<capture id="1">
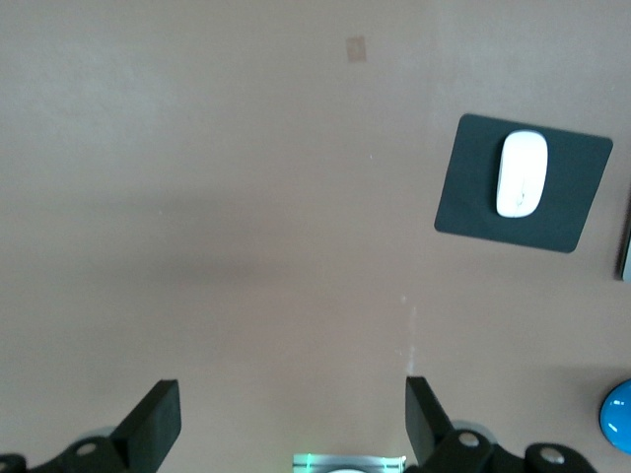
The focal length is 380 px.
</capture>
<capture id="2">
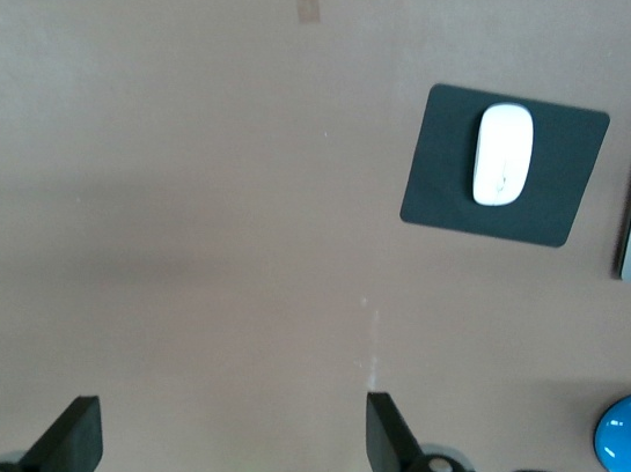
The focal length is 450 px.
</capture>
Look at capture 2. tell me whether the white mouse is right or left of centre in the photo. right
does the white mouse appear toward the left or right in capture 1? right
